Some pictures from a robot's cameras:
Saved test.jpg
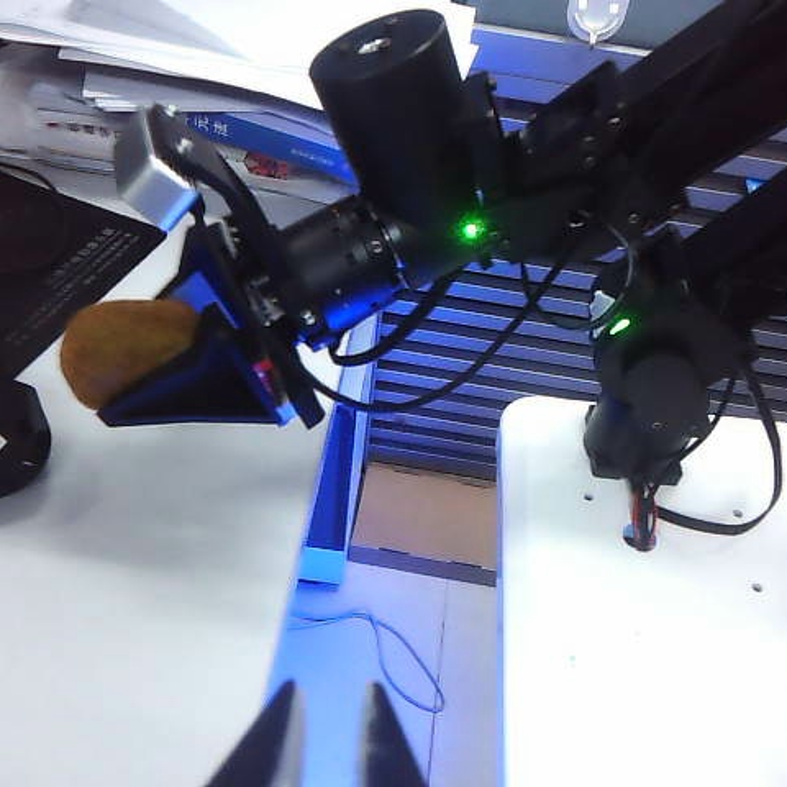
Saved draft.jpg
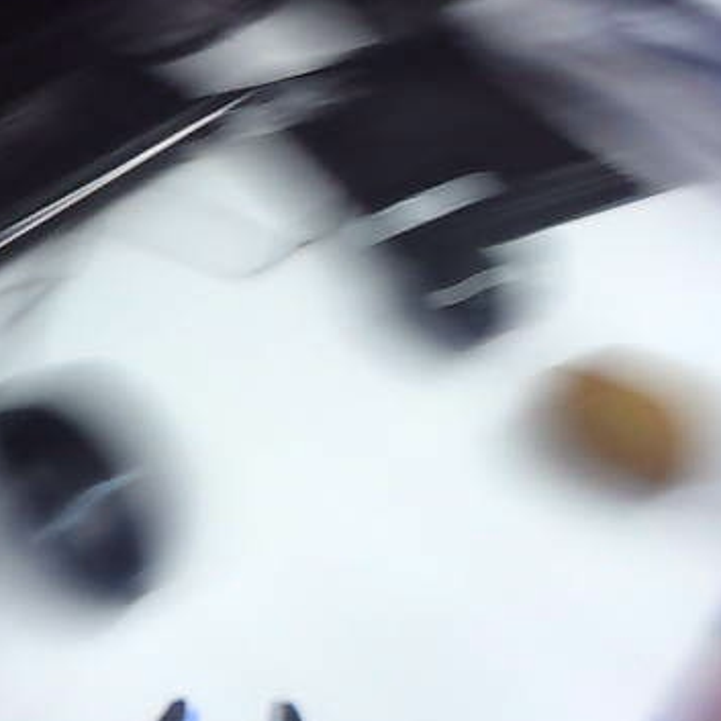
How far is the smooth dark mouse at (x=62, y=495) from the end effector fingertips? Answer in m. 0.27 m
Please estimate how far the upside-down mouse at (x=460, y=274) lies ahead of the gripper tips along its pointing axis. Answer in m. 0.35 m
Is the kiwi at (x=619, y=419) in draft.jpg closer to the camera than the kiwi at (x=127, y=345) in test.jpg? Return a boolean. false
